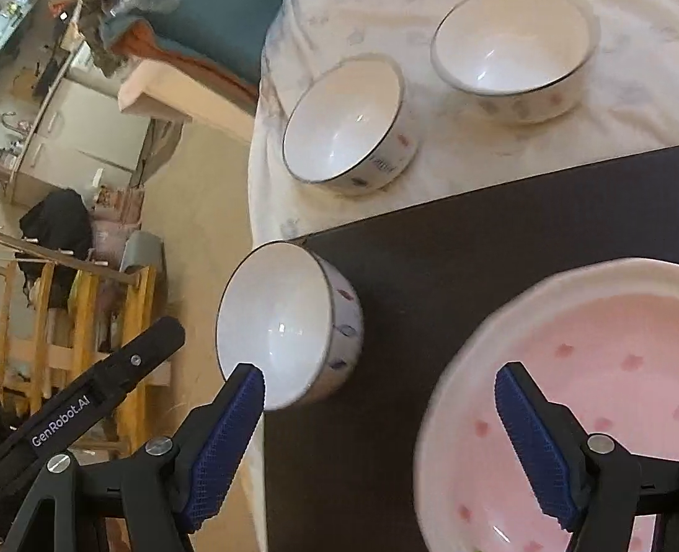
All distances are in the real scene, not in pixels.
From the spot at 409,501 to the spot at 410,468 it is 2.4 centimeters.
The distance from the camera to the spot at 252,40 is 42.8 centimeters.
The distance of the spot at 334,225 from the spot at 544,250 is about 16.6 centimeters.
